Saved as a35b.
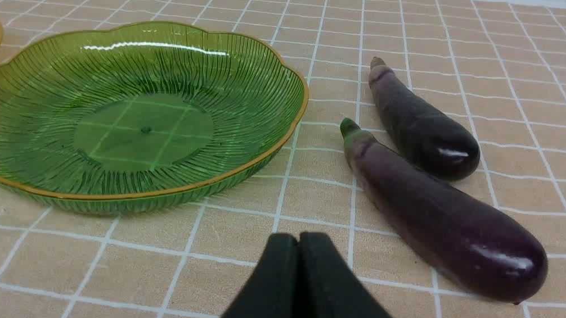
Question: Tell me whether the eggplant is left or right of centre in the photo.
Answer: Right

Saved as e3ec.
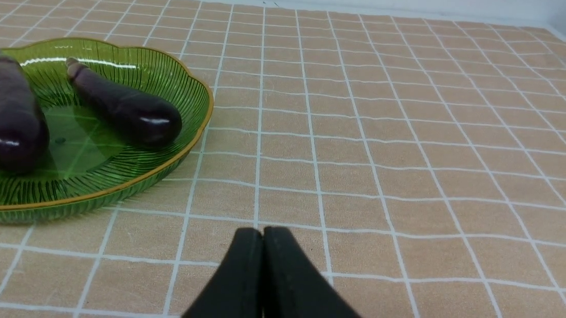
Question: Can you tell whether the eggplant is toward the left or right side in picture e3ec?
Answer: Left

